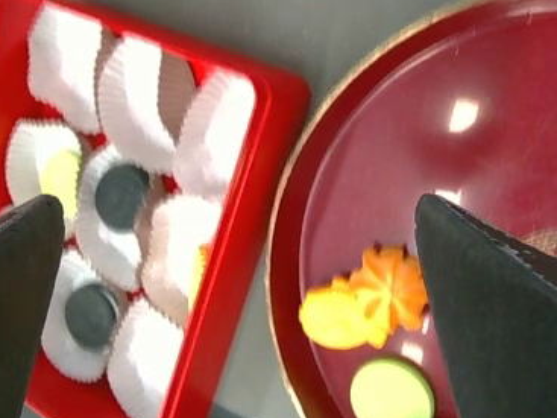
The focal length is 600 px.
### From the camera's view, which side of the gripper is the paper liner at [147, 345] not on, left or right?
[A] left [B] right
[B] right

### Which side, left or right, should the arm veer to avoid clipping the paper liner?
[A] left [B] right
[B] right

